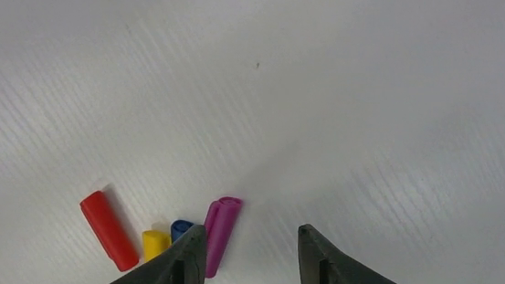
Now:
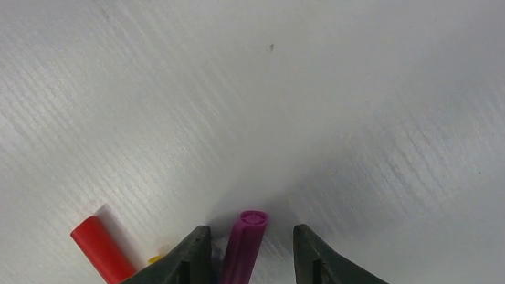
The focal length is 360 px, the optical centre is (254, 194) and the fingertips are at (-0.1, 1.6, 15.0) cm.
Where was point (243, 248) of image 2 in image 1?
[218, 226]
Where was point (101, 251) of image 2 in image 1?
[104, 221]
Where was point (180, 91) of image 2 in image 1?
[182, 95]
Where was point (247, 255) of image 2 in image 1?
[222, 232]
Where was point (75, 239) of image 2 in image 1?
[82, 209]
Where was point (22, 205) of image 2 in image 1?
[41, 178]
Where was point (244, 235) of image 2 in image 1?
[219, 213]
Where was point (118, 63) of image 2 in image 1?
[134, 68]
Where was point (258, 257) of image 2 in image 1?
[235, 238]
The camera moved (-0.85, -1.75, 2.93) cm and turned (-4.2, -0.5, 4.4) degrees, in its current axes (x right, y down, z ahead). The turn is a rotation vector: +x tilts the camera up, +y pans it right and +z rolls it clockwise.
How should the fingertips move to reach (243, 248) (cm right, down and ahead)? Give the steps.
Same point in image 1: (218, 226)
Lens distortion: small
Corrected for the turn = (218, 226) rotated by (4.2, 0.5, -4.4) degrees = (223, 202)
Shift in y = 202 - 248 = -46 px
Pixels from centre = 202 - 194 = 8 px
Depth = (focal length · move down - pixels from centre · move ahead) / shift = (360 · (-1.75) - 8 · 2.93) / (-46) = (-630 - 23.44) / (-46) = -653.44 / (-46) = 14.2 cm
Right of the camera = (x - centre x) · depth / focal length = (243 - 254) · 14.2 / 360 = -0.4 cm
Down from the camera = (y - centre y) · depth / focal length = (248 - 194) · 14.2 / 360 = 2.1 cm
From the fingertips = (right, down, depth) - fingertips = (-0.4, 2.1, 14.2) - (-0.1, 1.6, 15.0) = (-0.3, 0.5, -0.8) cm
Between the fingers? yes
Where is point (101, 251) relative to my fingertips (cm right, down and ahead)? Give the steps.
Same point in image 1: (104, 221)
Lens distortion: small
Corrected for the turn = (104, 221) rotated by (4.2, 0.5, -4.4) degrees = (110, 206)
Shift in y = 206 - 251 = -45 px
Pixels from centre = 206 - 194 = 12 px
Depth = (focal length · move down - pixels from centre · move ahead) / shift = (360 · (-1.75) - 12 · 2.93) / (-45) = (-630 - 35.16) / (-45) = -665.16 / (-45) = 14.8 cm
Right of the camera = (x - centre x) · depth / focal length = (101 - 254) · 14.8 / 360 = -6.3 cm
Down from the camera = (y - centre y) · depth / focal length = (251 - 194) · 14.8 / 360 = 2.3 cm
From the fingertips = (right, down, depth) - fingertips = (-6.3, 2.3, 14.8) - (-0.1, 1.6, 15.0) = (-6.2, 0.7, -0.2) cm
Between the fingers? no
